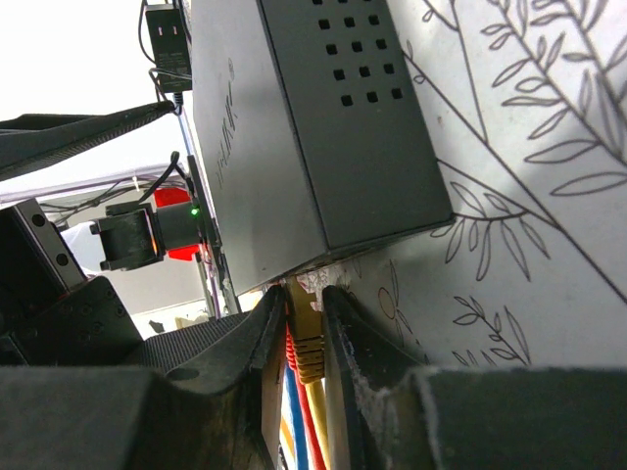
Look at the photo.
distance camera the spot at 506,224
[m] Around 0.065 m.
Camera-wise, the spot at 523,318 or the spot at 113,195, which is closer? The spot at 523,318.
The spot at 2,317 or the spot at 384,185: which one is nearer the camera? The spot at 384,185.
